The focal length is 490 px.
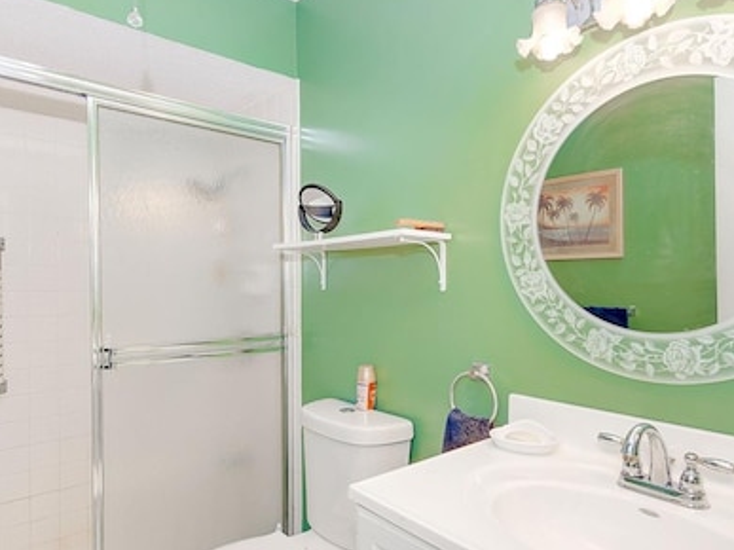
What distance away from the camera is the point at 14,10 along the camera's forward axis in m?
1.51

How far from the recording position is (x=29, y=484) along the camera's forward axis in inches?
82.2

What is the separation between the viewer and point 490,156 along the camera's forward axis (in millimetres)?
1370

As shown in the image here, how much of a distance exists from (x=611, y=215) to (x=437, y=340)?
60 centimetres

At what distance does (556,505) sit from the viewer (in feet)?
3.34

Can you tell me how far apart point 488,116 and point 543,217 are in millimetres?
334

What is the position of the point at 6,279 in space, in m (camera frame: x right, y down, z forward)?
(-1.58, 0.02, 2.06)

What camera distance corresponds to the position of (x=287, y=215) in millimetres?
2073

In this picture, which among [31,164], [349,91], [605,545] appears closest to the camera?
[605,545]

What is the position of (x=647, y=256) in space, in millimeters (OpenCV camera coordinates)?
(613, -38, 1095)

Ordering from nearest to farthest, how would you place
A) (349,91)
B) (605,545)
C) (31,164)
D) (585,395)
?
(605,545) → (585,395) → (349,91) → (31,164)

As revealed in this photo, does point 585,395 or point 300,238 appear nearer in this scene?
point 585,395

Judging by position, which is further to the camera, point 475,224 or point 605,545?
point 475,224

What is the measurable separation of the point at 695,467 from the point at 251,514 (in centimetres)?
159

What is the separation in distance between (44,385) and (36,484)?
44cm

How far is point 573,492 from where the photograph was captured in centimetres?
102

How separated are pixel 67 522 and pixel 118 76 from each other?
6.57ft

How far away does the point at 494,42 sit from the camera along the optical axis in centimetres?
137

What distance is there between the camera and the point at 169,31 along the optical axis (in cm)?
174

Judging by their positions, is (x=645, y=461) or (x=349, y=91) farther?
(x=349, y=91)

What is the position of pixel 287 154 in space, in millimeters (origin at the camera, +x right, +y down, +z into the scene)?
(-344, -512, 2076)

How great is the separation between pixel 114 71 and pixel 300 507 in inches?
76.1

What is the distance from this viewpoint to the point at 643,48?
3.60 feet
